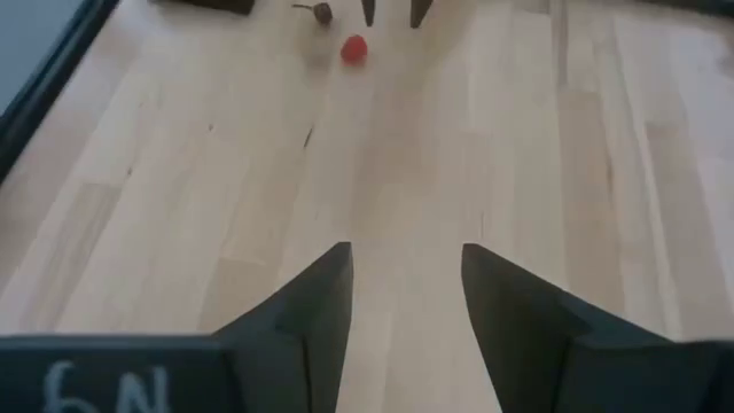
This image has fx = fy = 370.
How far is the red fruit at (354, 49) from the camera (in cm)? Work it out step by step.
True size ≈ 2.8 cm
Opposite edges: (343, 60), (364, 40)
Size in the image = √((364 − 343)² + (60 − 40)²) = 29 px
Depth = focal length × true size ÷ size in the image = 370 × 2.8 ÷ 29 = 35.7 cm
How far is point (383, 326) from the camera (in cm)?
27.7
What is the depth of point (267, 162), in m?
0.322
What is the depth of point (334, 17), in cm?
39.9
